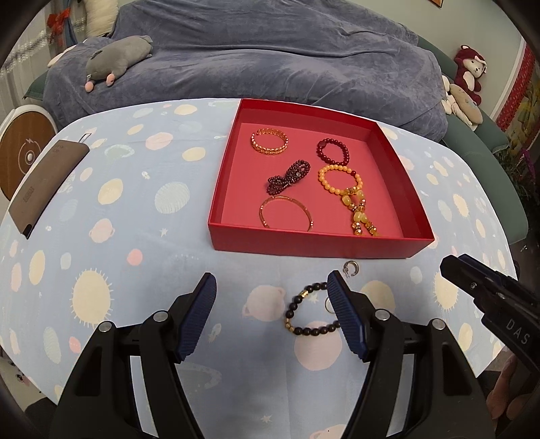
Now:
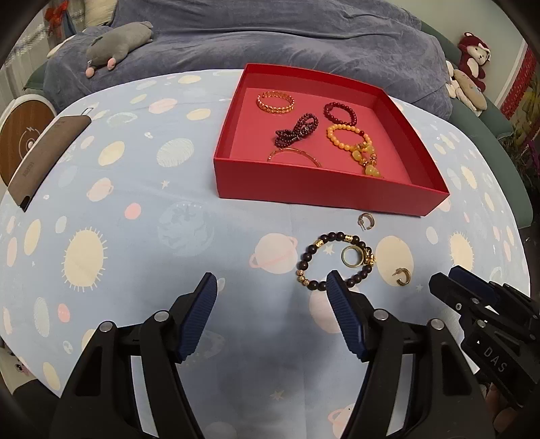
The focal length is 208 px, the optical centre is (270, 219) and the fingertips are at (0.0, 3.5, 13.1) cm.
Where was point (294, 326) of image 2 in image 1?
[281, 365]
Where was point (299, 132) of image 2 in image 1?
[291, 178]
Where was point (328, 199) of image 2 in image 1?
[315, 252]
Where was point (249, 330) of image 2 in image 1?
[243, 367]
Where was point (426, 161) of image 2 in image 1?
[415, 205]
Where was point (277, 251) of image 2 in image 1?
[267, 301]
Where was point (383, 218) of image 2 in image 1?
[368, 263]
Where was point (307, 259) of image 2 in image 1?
[293, 308]
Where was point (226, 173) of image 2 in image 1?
[220, 232]
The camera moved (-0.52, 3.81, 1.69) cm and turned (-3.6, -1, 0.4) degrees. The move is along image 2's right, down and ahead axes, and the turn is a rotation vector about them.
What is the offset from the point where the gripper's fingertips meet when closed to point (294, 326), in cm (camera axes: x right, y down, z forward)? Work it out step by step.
In image 1: (281, 365)
Lens distortion: too large to triangulate
Depth ≈ 14.2 cm
Right of the camera ≈ 1.8 cm
Down from the camera ≈ 8.1 cm
From the fingertips = (right, down, depth) − fingertips = (1.8, 8.1, 14.2) − (0.0, 3.5, 13.1) = (1.8, 4.6, 1.1) cm
If I closed now, would that point be between the fingertips? no
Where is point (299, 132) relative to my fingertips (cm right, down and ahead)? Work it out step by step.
In image 1: (291, 178)
Lens distortion: too large to triangulate
Depth ≈ 23.3 cm
Right of the camera ≈ 3.5 cm
Down from the camera ≈ -10.5 cm
From the fingertips = (right, down, depth) − fingertips = (3.5, -10.5, 23.3) − (0.0, 3.5, 13.1) = (3.5, -14.0, 10.2) cm
If I closed now, would that point be between the fingertips? no
